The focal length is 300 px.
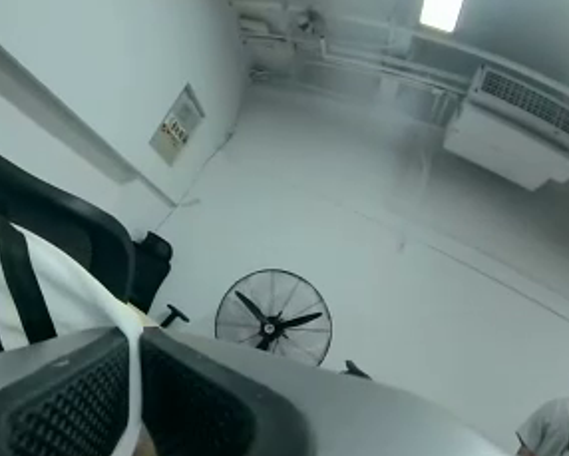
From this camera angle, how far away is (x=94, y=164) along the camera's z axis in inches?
67.07

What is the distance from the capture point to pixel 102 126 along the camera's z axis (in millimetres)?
1461

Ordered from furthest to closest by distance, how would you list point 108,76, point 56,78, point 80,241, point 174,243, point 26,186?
point 174,243 → point 108,76 → point 56,78 → point 80,241 → point 26,186

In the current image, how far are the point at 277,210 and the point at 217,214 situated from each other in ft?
1.758

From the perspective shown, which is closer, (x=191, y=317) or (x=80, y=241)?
(x=80, y=241)

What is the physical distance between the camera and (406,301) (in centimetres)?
256.4

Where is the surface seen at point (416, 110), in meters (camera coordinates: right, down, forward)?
(1.295, -1.025, 2.886)

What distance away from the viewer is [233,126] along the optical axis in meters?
2.992

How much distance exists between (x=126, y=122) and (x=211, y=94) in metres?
1.008

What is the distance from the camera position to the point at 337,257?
2.659 m

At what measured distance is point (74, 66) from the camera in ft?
3.616

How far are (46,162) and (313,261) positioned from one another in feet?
7.048

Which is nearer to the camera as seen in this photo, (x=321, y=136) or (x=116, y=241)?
(x=116, y=241)

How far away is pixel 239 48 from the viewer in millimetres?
2548

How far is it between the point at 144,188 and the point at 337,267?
67.06 inches

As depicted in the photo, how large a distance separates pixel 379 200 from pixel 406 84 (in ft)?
3.363

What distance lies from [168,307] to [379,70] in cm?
271.0

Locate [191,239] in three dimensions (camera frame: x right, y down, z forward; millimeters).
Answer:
(-814, 122, 2687)

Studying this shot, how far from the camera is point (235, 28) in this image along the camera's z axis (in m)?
2.335

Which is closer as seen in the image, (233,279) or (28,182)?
(28,182)

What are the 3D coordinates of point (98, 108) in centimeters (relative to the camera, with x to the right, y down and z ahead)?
(-99.4, -67.1, 137.1)

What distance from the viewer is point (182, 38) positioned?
176.9 centimetres

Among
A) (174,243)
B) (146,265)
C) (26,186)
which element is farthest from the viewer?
(174,243)
